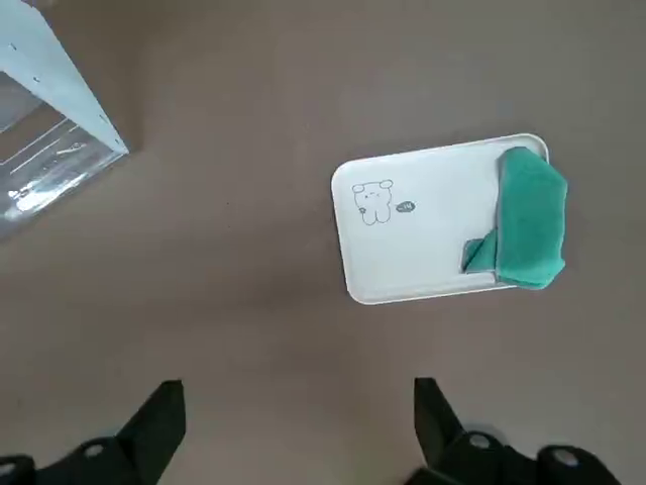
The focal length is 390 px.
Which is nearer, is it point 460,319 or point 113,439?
point 113,439

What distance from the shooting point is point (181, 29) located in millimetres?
560

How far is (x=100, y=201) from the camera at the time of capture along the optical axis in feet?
2.043

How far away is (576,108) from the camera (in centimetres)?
53.8

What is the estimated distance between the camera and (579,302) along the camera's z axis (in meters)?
0.591

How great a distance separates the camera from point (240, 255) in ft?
2.037

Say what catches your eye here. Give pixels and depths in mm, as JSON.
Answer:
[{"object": "cream tray", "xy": [424, 237], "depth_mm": 590}, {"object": "green cloth", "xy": [527, 230], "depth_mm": 547}]

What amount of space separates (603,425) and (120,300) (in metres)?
0.819

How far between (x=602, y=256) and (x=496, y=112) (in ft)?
0.874

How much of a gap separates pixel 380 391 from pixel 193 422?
1.103 ft

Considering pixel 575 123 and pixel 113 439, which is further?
pixel 575 123

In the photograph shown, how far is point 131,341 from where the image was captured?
2.193ft

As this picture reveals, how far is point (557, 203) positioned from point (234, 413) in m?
0.611

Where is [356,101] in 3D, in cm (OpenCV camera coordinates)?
(4.7, -20.5, 56.0)

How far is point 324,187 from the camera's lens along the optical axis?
588 mm

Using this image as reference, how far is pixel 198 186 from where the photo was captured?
0.605m

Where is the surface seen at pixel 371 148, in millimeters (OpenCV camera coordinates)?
(70, -141, 571)

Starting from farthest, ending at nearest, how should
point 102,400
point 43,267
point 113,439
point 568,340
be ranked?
point 102,400, point 43,267, point 568,340, point 113,439
